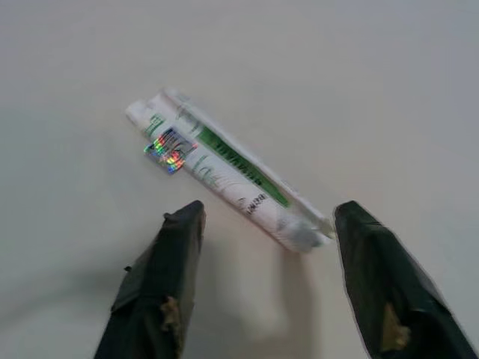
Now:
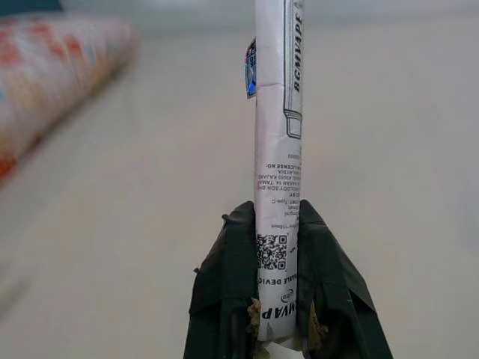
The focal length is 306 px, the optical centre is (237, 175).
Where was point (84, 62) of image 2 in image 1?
out of view
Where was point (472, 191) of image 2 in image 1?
out of view
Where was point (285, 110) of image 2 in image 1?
moved
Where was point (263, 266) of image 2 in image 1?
moved
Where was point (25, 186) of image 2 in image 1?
out of view
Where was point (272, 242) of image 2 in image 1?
moved
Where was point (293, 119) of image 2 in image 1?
moved
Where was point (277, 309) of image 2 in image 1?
moved
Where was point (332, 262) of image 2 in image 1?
on the gripper
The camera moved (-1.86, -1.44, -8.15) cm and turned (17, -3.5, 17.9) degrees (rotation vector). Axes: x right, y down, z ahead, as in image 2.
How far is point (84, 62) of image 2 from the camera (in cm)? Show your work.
Match in image 1: out of view, so can't triangulate
Depth by eye ≈ 53.9 cm
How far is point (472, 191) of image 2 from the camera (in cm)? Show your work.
Match in image 1: out of view, so can't triangulate
Depth by eye ≈ 24.6 cm
